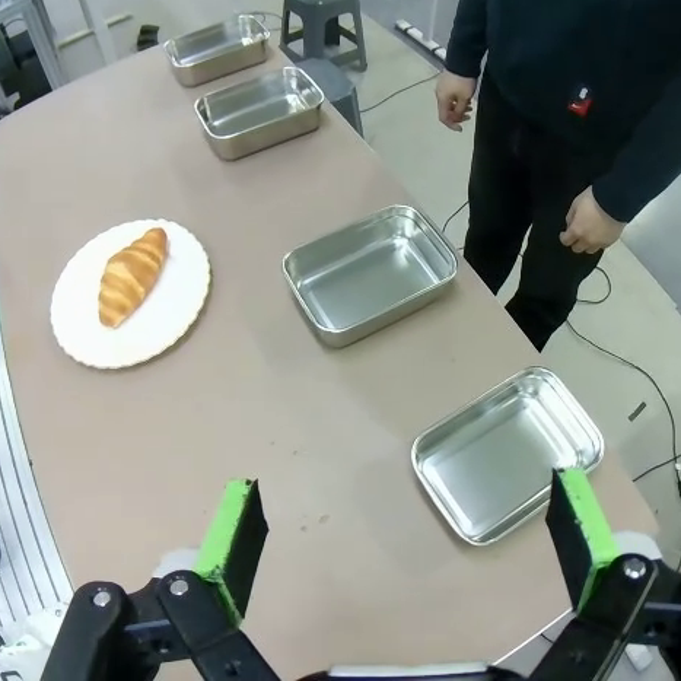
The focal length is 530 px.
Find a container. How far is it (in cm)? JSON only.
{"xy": [486, 461], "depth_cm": 55.1}
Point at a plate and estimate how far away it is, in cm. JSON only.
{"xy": [168, 312], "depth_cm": 61.3}
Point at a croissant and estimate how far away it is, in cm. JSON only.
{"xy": [133, 271], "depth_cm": 60.2}
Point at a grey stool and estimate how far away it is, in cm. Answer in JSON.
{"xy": [317, 2], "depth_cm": 185.1}
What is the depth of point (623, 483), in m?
0.54
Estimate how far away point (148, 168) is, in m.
0.74
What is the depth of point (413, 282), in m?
0.65
